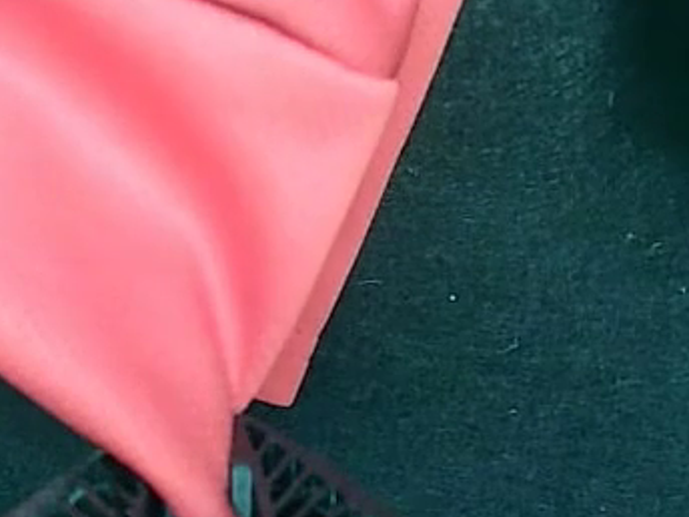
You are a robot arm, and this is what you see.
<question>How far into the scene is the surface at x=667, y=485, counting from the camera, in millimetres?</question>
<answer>221 millimetres</answer>
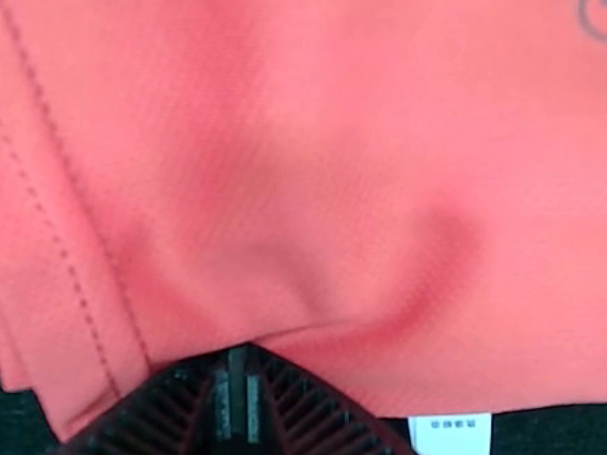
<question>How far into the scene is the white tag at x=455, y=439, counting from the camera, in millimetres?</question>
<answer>128 millimetres</answer>
